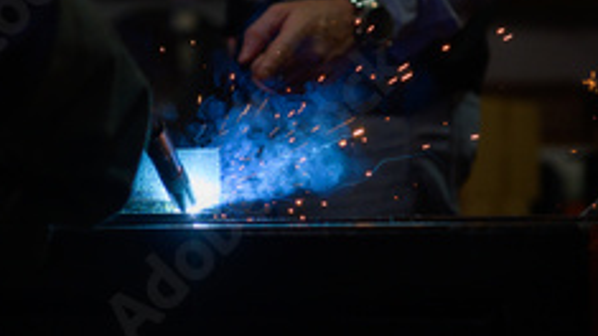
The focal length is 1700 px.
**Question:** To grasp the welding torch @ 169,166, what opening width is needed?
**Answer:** Just about 0.02 metres.

